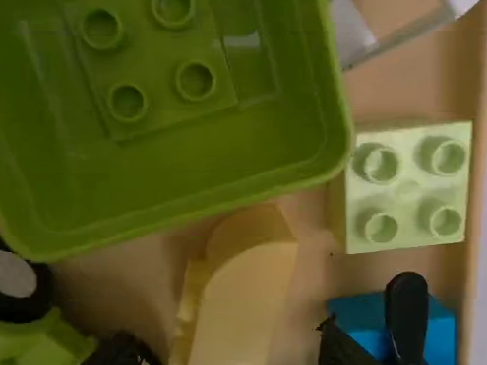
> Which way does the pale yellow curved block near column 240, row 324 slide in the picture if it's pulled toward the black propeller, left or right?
Right
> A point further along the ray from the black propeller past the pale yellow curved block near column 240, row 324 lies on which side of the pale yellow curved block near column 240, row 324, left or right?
Left
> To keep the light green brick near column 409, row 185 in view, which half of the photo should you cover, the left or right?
Left
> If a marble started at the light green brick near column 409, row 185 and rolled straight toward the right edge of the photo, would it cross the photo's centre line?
No
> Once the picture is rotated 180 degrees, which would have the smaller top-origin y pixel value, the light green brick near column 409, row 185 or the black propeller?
The black propeller
